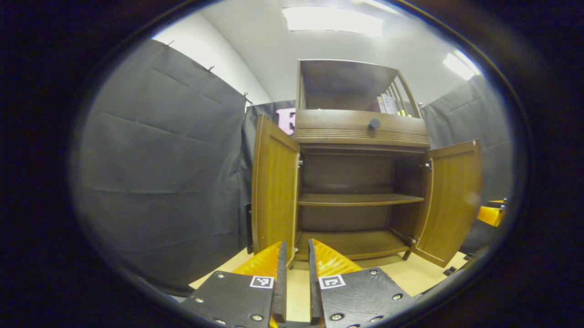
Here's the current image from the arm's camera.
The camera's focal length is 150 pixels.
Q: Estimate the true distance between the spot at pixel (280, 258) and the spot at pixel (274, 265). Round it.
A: About 1 centimeter, straight-line.
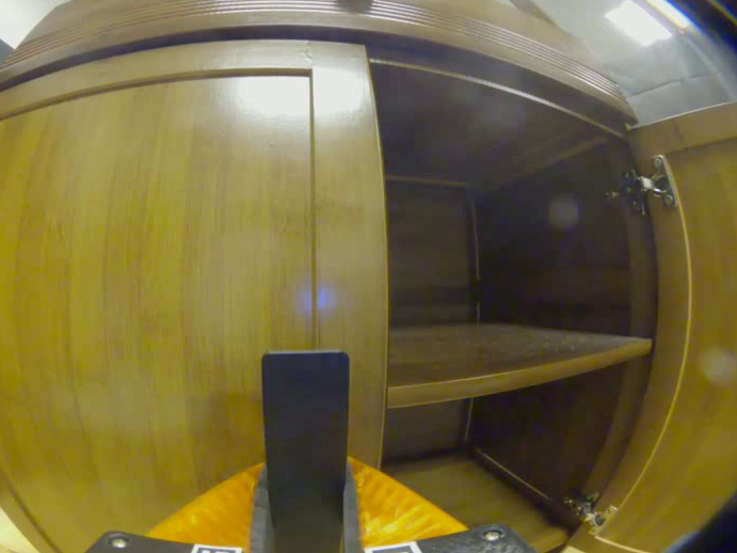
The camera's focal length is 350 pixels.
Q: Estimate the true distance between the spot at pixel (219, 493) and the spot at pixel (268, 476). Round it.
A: About 2 centimeters, straight-line.
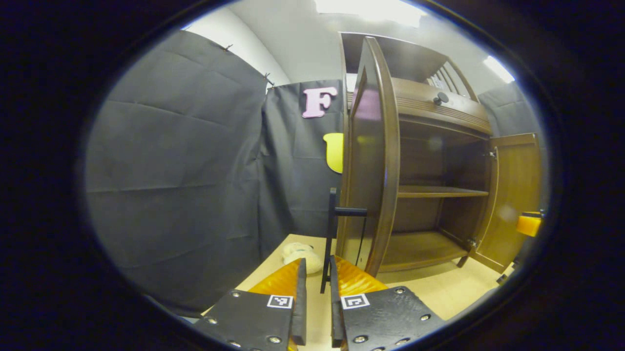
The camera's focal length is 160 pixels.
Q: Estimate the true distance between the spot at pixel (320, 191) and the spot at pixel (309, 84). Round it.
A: About 70 centimeters, straight-line.
